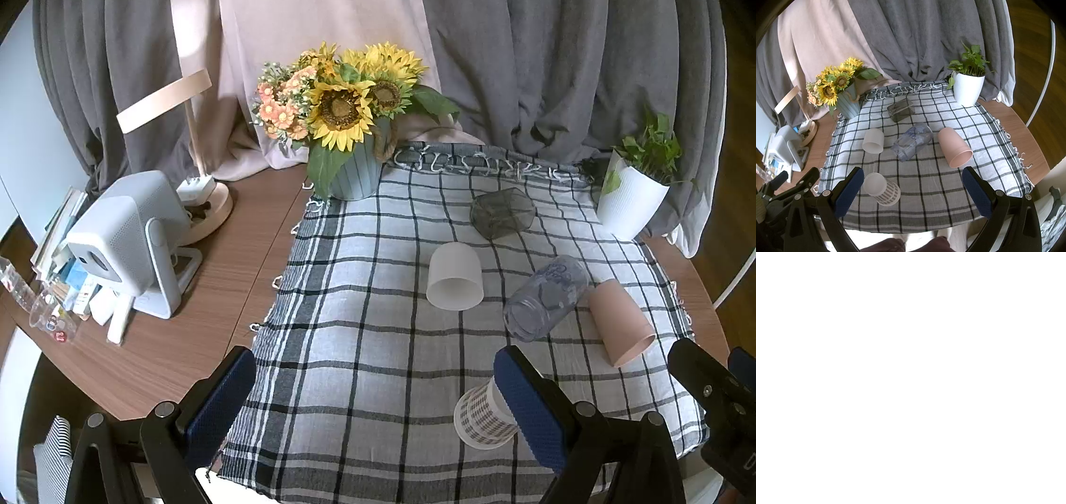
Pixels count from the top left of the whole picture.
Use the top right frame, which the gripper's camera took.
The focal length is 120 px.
### Jaw opening for the pink cup at (954, 147) in inches?
2.6

### Please compare the pink cup at (954, 147) and the checked paper cup at (882, 189) and say which is nearer to the camera.
checked paper cup

